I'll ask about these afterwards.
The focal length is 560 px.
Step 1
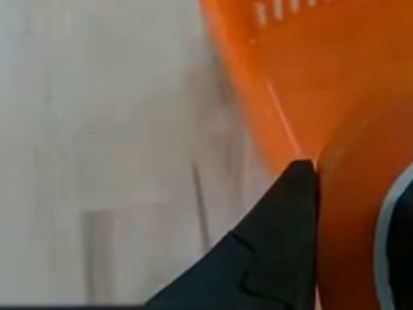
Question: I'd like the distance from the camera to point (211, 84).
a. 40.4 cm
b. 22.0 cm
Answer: b

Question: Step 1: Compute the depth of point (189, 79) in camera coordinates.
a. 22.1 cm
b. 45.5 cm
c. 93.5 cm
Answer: a

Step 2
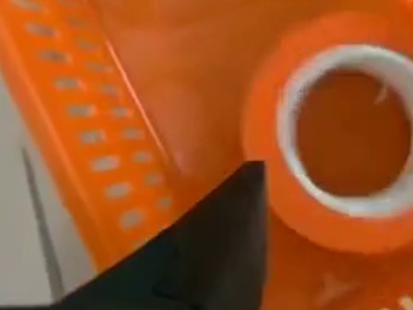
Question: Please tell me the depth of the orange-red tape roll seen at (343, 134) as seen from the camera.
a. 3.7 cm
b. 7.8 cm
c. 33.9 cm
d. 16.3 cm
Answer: d

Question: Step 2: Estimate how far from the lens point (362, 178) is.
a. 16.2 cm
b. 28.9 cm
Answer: a

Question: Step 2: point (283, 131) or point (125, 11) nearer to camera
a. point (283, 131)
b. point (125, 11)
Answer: a

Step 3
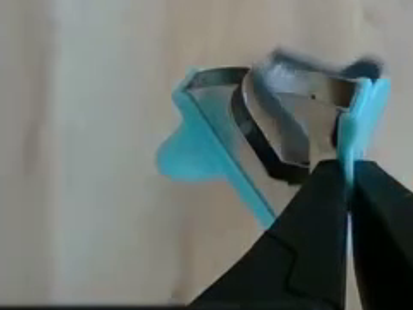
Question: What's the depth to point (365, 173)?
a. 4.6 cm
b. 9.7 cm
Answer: b

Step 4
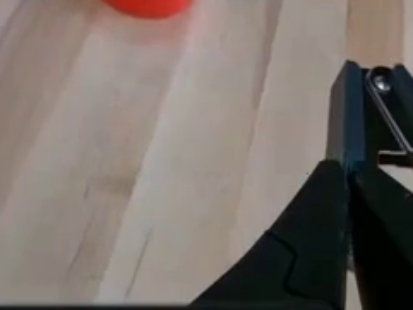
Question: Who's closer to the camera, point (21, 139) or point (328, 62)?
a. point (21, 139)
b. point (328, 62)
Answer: a

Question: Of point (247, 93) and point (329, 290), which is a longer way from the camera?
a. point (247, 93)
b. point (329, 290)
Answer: a

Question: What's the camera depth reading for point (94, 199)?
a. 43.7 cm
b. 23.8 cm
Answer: b

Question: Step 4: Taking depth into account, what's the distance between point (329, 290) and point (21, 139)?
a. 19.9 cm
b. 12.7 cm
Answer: a

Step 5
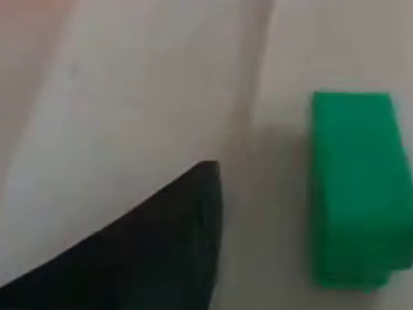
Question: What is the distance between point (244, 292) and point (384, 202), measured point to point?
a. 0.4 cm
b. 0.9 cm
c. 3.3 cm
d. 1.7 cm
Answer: c

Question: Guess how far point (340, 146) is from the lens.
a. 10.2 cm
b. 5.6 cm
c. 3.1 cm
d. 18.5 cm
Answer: a

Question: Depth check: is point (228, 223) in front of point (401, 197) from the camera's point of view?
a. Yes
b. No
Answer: b

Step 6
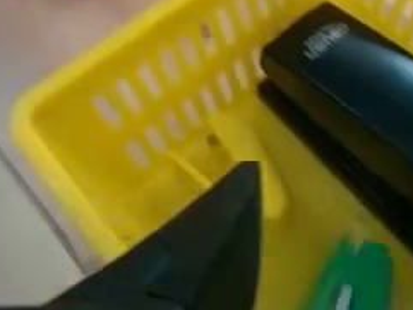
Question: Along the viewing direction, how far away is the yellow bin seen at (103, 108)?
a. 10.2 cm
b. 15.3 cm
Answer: b

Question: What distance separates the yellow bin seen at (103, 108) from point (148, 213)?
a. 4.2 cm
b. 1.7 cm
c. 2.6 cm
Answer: a

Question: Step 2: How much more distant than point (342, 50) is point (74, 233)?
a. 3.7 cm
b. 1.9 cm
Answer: a

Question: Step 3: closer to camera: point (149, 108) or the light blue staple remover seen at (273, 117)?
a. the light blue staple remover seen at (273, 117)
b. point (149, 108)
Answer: a

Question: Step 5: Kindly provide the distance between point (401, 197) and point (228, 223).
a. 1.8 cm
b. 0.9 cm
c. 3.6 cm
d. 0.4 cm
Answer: c

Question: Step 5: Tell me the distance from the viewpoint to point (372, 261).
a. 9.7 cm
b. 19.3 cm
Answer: a

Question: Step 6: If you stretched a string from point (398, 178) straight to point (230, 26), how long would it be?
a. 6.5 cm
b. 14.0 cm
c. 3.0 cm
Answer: a

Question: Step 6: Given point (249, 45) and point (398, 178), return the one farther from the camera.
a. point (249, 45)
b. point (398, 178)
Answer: a

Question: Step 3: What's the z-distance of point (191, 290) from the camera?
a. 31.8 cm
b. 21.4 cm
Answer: b

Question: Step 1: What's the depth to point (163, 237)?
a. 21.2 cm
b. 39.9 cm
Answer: a

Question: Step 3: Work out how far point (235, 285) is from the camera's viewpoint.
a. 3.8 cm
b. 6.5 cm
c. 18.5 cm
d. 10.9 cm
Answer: b

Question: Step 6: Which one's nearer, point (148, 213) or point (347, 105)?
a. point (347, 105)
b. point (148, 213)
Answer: a

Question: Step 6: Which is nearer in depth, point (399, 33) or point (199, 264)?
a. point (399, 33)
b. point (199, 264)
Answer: b

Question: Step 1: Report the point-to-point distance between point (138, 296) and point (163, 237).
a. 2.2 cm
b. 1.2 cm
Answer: a

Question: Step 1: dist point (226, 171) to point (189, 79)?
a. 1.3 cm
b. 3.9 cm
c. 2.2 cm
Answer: b

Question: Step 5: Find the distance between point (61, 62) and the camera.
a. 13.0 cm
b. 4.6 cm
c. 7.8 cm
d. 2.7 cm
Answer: a

